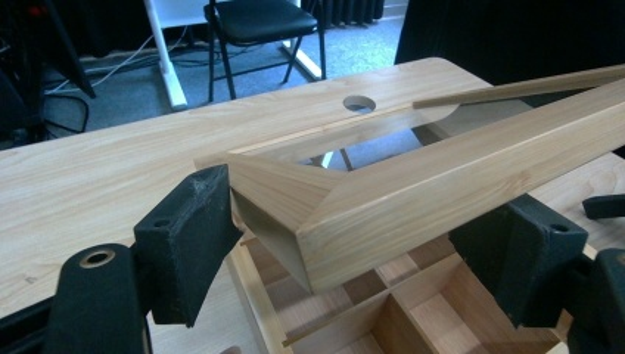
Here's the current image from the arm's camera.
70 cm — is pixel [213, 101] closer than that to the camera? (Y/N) N
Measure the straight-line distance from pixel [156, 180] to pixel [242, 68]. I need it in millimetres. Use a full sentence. distance from pixel [156, 180] to pixel [242, 68] is roughly 1552 mm
